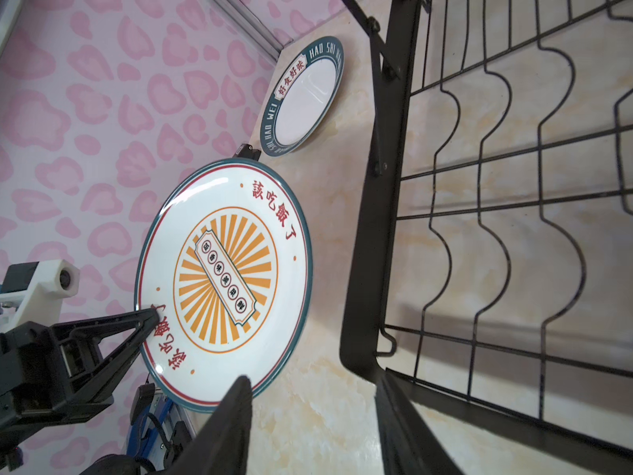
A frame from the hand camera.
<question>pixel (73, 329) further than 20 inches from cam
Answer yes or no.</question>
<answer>No</answer>
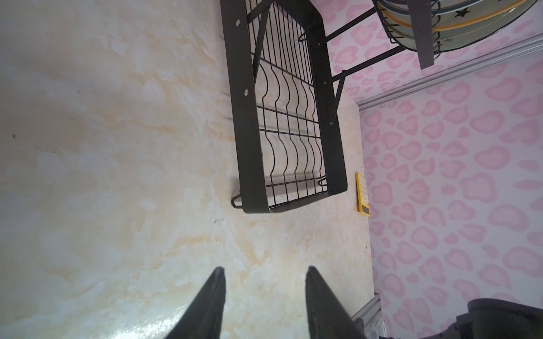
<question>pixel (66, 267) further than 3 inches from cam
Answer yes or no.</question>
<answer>Yes</answer>
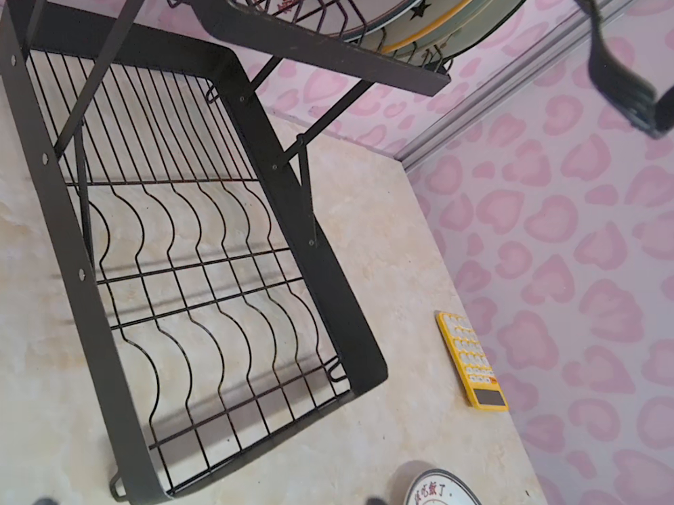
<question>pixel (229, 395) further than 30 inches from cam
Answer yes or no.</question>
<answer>No</answer>
